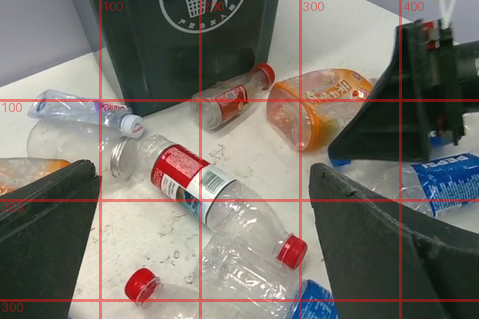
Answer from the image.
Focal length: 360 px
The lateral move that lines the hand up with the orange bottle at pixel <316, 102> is 14.4 cm right.
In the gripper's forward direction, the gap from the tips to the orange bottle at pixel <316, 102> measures 26.2 cm.
